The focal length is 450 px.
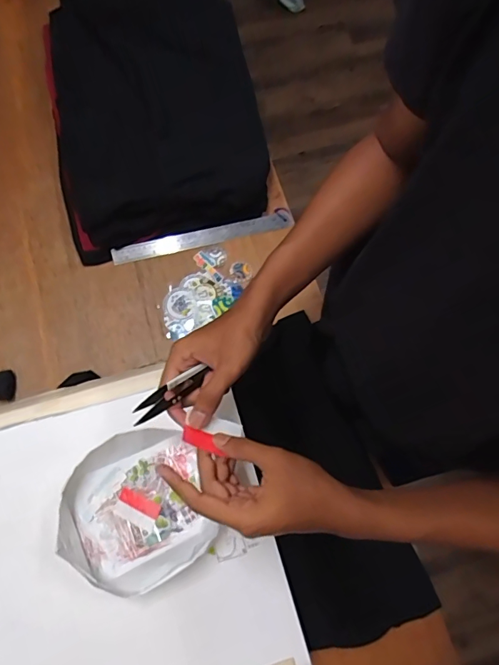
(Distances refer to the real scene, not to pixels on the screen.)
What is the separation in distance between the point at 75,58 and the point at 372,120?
130.3cm

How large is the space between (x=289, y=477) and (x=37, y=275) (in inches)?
24.59

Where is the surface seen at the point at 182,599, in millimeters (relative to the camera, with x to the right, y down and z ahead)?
(-80, 322, 537)

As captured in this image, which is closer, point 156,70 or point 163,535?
point 163,535

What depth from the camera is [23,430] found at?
22.05 inches

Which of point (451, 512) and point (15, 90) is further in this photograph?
point (15, 90)

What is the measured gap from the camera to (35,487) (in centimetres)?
55.0

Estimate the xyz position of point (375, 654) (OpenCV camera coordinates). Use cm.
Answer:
(18.7, 47.7, 66.1)

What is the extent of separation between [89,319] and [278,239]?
0.365 m

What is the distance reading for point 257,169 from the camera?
784 millimetres

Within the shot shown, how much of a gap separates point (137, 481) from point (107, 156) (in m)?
0.736

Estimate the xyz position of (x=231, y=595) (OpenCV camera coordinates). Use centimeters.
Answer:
(-2.2, 32.1, 54.3)

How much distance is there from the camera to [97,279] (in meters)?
0.802

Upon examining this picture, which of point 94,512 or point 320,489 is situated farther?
point 94,512

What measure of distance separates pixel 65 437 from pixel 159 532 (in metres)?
0.168

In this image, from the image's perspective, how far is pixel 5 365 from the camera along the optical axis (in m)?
0.743

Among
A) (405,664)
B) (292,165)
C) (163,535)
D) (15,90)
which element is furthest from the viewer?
(292,165)

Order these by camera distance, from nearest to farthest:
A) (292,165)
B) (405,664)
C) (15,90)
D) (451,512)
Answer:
(451,512), (405,664), (15,90), (292,165)

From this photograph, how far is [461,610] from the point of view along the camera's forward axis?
4.473 feet

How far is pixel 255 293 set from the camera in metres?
0.448

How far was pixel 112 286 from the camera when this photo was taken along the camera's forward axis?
80.5cm

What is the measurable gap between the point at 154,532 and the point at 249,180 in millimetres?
563

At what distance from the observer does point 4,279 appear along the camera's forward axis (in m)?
0.792
